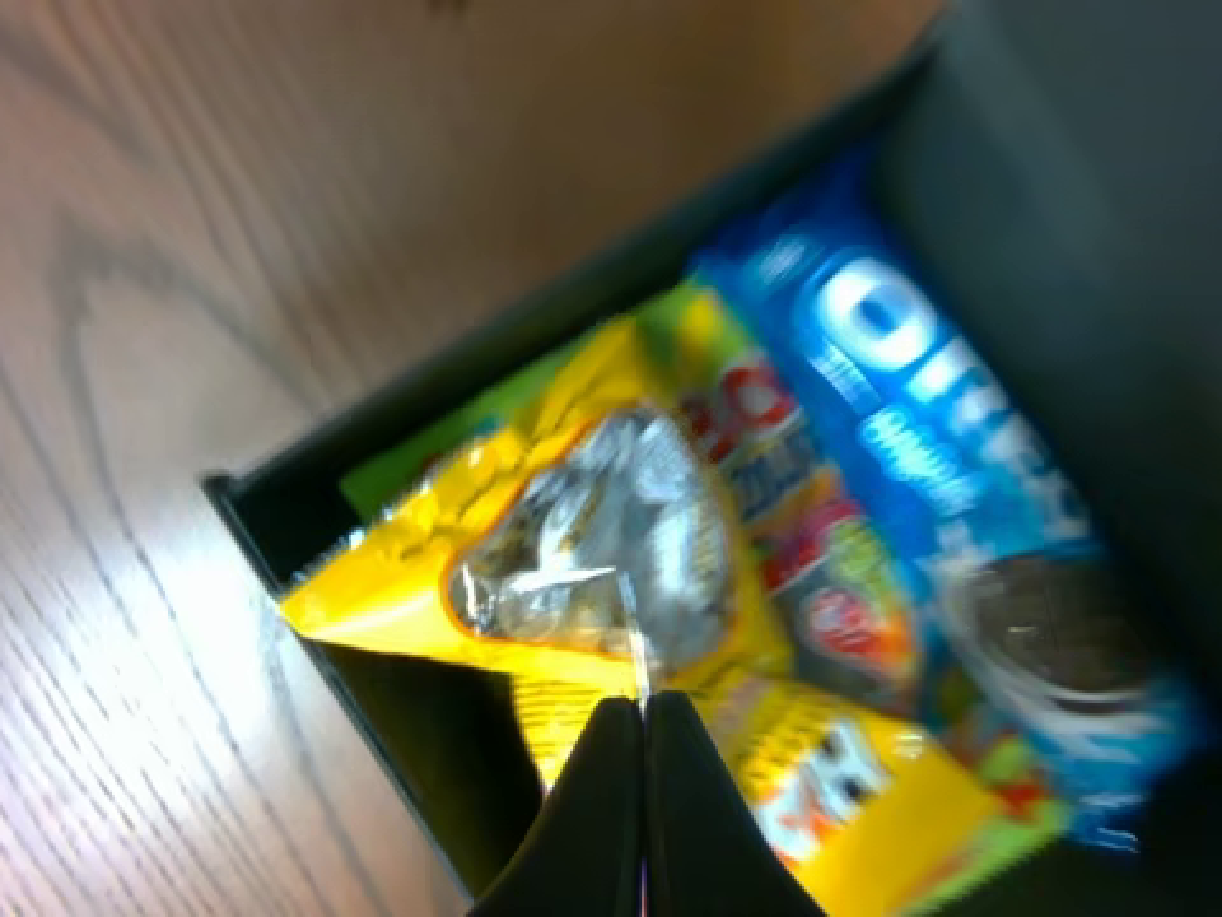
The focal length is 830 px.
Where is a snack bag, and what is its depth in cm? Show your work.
Pixel: (553, 564)
Endpoints: (401, 651), (715, 487)
Span in the image = √((715 - 401)² + (651 - 487)²) = 354 px
Real span ≈ 7.9 cm
Distance from the camera = focal length · real span / span in the image = 830 · 7.9 / 354 = 18.5 cm
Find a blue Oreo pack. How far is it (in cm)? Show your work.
Pixel: (968, 497)
Endpoints: (781, 203), (1136, 809)
Span in the image = √((1136 - 781)² + (809 - 203)²) = 702 px
Real span ≈ 17.6 cm
Distance from the camera = focal length · real span / span in the image = 830 · 17.6 / 702 = 20.8 cm
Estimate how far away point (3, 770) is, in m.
0.253
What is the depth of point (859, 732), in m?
0.190
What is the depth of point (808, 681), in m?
0.205
